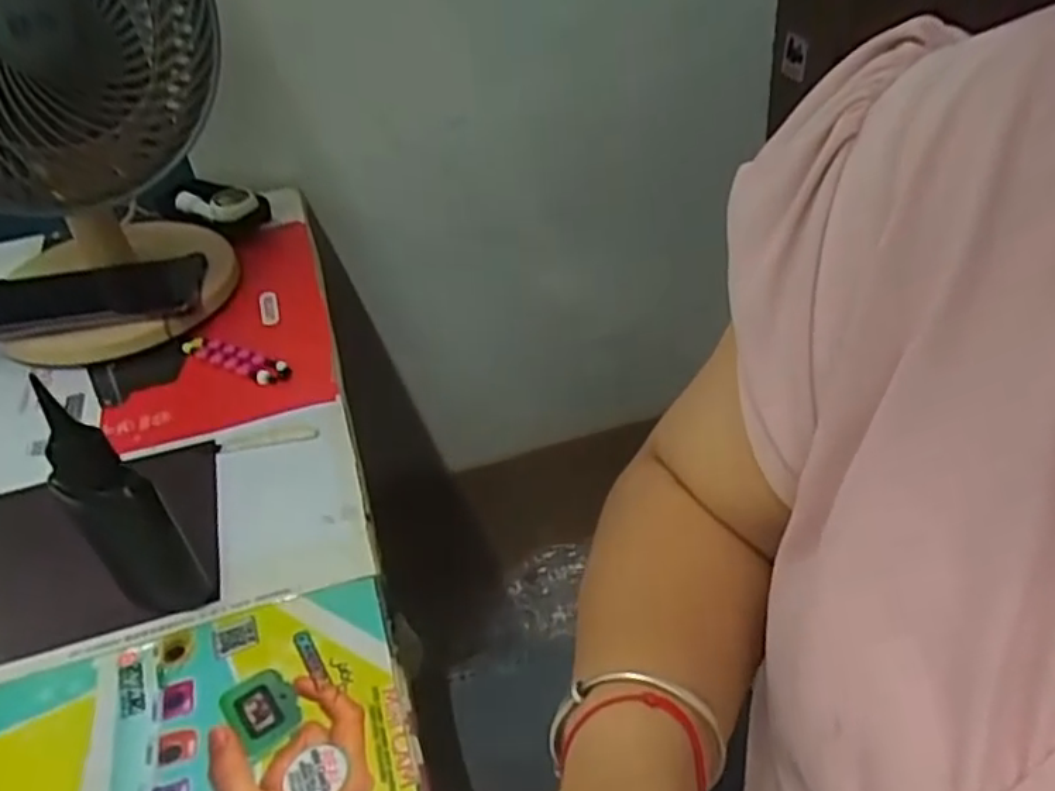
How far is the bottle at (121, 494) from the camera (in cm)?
41.2
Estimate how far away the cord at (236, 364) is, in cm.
60.8
